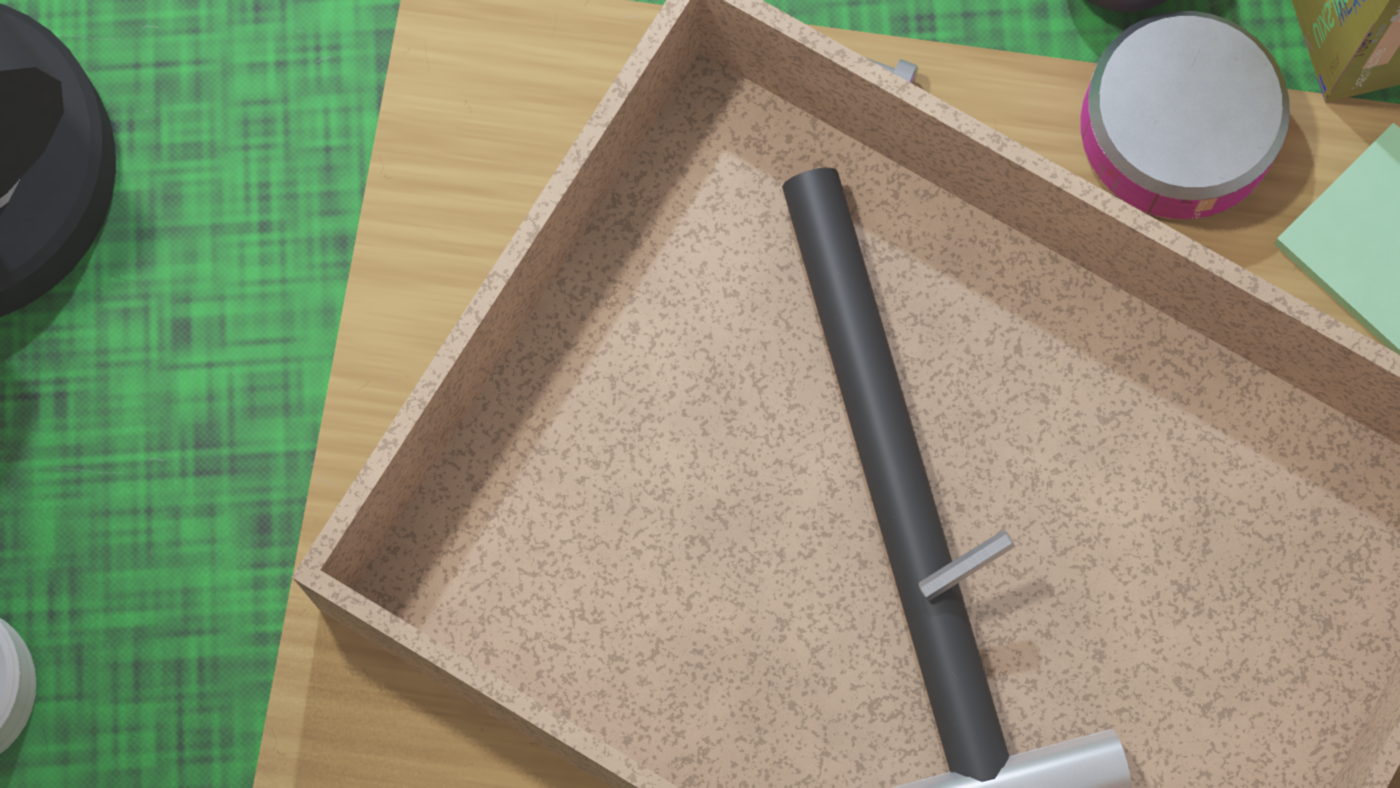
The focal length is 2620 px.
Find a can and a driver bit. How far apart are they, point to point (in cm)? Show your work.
Can: pixel (1184, 115), depth: about 110.3 cm
Driver bit: pixel (966, 564), depth: about 104.8 cm
Difference in the image plane: about 20.9 cm
Depth difference = 110.3 - 104.8 = 5.5 cm
Straight-line distance = sqrt(difference in the image plane^2 + depth difference^2) = sqrt(20.9^2 + 5.5^2) = 21.6 cm
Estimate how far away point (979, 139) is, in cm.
105.8
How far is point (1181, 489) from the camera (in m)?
1.095
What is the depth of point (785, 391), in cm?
110.6
